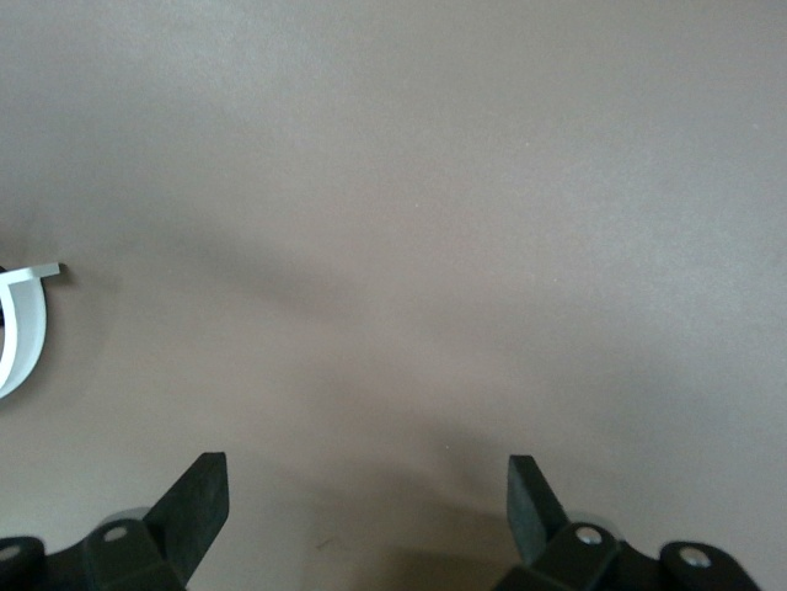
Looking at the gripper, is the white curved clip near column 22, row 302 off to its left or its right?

That's left.

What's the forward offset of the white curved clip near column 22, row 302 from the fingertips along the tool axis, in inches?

5.4 inches ahead.

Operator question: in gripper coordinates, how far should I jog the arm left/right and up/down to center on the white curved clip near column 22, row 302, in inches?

You'd move 8.9 inches left and 1.9 inches up.

